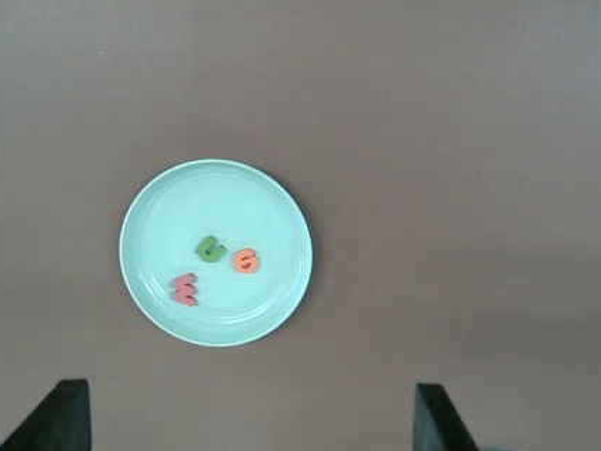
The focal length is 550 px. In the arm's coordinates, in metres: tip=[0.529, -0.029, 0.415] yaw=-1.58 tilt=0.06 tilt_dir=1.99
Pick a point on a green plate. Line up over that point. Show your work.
Green plate: pixel (163, 221)
Going straight down, the gripper lands at: (300, 196)
Gap right in the picture ≈ -0.144 m
Gap up in the picture ≈ -0.026 m
Picture right, in the arm's axes = (cos(yaw), sin(yaw)) = (cos(-1.58), sin(-1.58)) = (-0.009, -1.000)
Picture up, in the arm's axes = (-sin(yaw), cos(yaw)) = (1.000, -0.009)
Move = gap right × picture right + gap up × picture up = -0.144 × (-0.009, -1.000) + (-0.026) × (1.000, -0.009) = (-0.025, 0.144) m
Goal = tip + move = (0.529, -0.029) + (-0.025, 0.144) = (0.504, 0.115) m
Length of the move = √((-0.025)² + 0.144²) = 0.146 m
Already lined up (within 0.02 m)? 0.146 ≥ 0.02, so no
